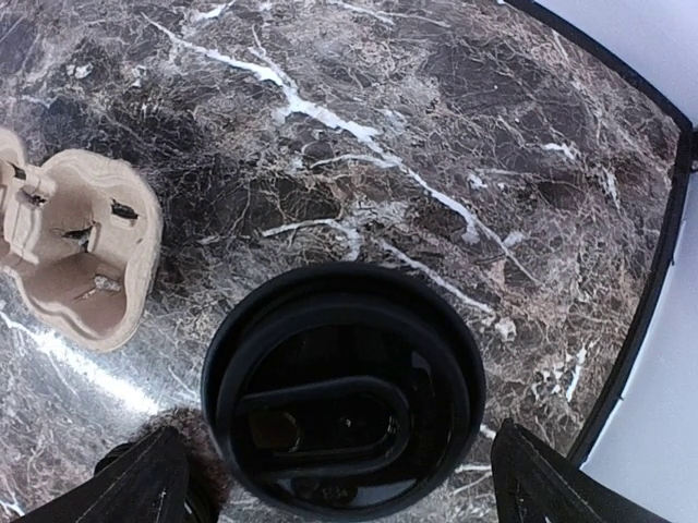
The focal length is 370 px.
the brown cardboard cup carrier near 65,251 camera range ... 19.7 centimeters
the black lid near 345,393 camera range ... 9.6 centimeters
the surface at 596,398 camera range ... 21.8 centimeters
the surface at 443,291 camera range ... 21.4 centimeters
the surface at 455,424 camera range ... 9.5 centimeters
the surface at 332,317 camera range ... 9.5 centimeters
